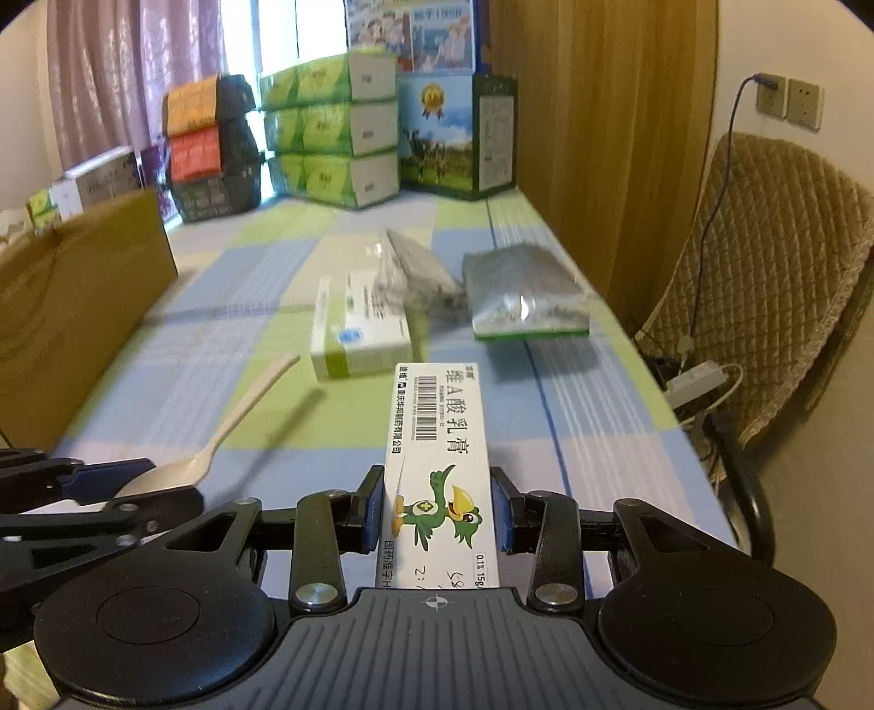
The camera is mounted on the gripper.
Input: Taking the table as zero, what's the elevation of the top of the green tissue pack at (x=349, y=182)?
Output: It reaches 7.7 cm.
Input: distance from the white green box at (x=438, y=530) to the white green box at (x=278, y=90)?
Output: I'd say 72.3 cm.
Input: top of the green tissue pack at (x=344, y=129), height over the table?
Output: It reaches 15.9 cm.
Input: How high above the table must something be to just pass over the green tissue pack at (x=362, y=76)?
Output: Its top is 23.5 cm up.
